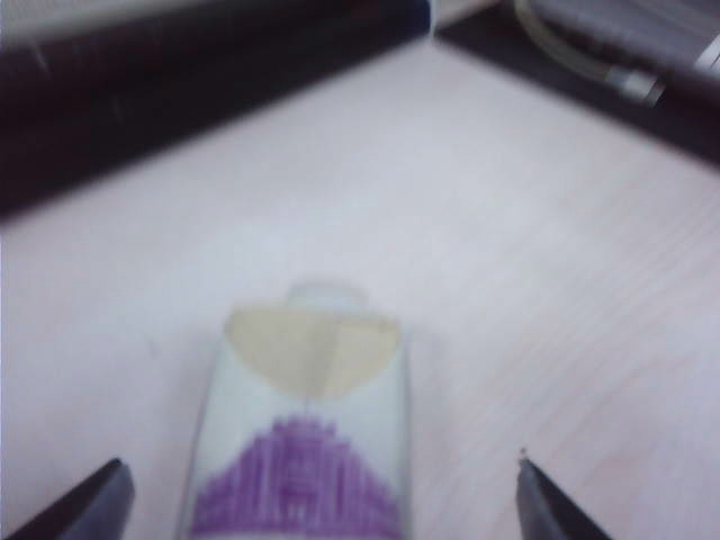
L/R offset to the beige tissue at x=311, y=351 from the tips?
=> 0.6 centimeters left
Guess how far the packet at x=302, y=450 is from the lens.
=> Roughly 11.5 centimeters
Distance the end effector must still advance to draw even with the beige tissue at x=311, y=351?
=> Roughly 4.2 centimeters
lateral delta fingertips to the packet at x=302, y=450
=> 0.6 centimeters left
